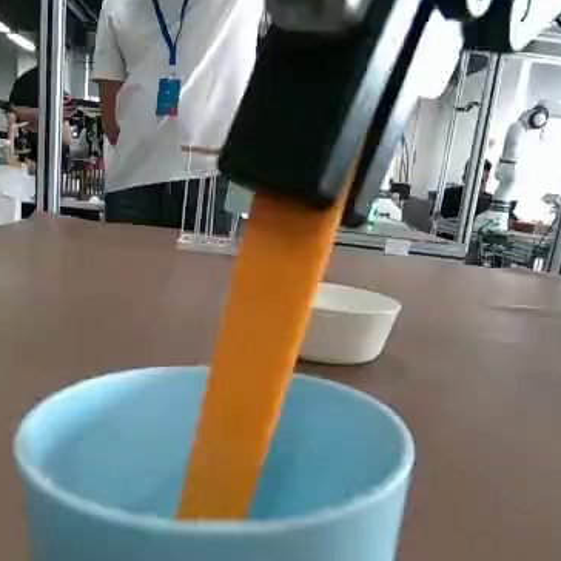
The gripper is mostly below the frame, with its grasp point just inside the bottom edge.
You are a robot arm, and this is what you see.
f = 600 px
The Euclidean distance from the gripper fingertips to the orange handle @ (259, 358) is 7 cm.
